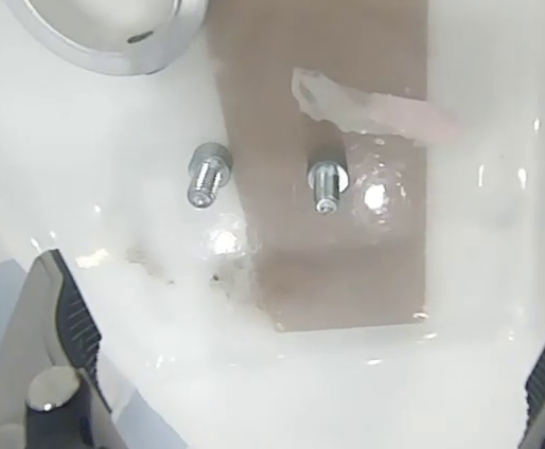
Can you tell me whether the spot at (192, 131) or the spot at (286, 247) is closer to the camera? -> Comparing the spot at (192, 131) and the spot at (286, 247), the smaller distance from the camera belongs to the spot at (192, 131).
Can you tell how much farther the camera is from the spot at (292, 413) than from the spot at (509, 28) (centimetres)? -> Behind the spot at (509, 28), at a greater camera distance, sits the spot at (292, 413), by 12.1 cm.
Could you tell me how far apart the spot at (509, 28) and the spot at (192, 131) really are (centimetres)? -> The real-world distance between the spot at (509, 28) and the spot at (192, 131) is approximately 9.2 cm.
The spot at (53, 196) — depth (centimetres)? -> The spot at (53, 196) has a depth from the camera of 17.1 cm.
